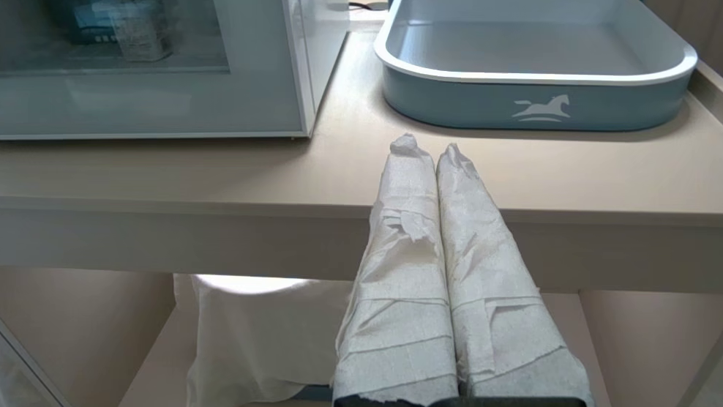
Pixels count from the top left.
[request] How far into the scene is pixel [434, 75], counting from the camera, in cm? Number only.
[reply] 47.4
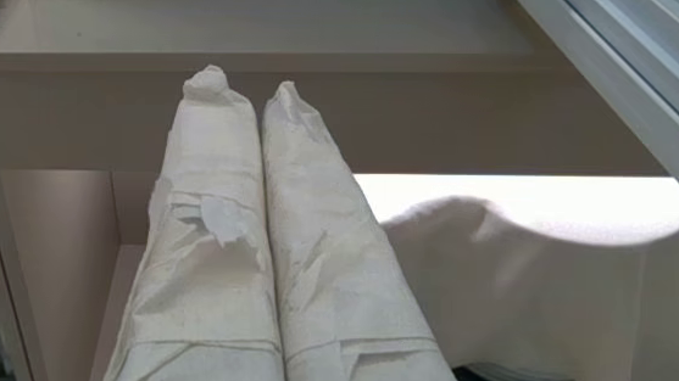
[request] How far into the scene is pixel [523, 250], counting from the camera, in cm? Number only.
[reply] 78.8
